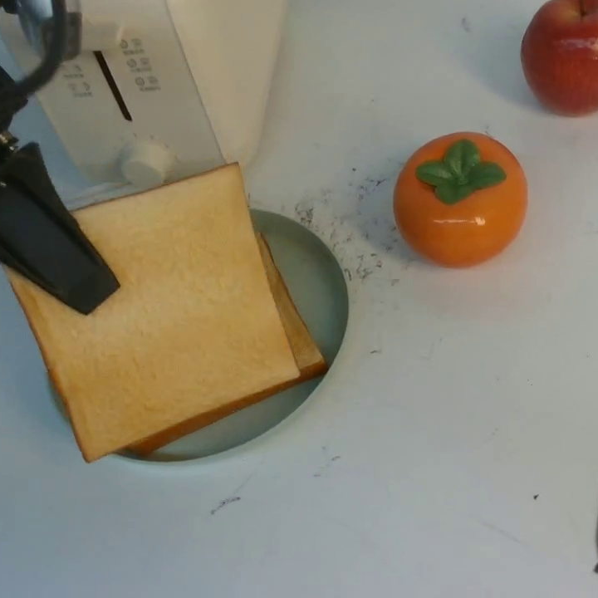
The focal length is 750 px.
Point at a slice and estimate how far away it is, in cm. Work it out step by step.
Location: (178, 350)
Opposite edges: (41, 350), (266, 276)
Span in pixels = sqrt((266 - 41)**2 + (350 - 276)**2) = 237 px
Physical span ~ 11.5 cm
Depth = focal length * physical span / span in pixels = 750 * 11.5 / 237 = 36.4 cm
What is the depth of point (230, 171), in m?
0.389
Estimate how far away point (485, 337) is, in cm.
44.6
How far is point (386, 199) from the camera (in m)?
0.524
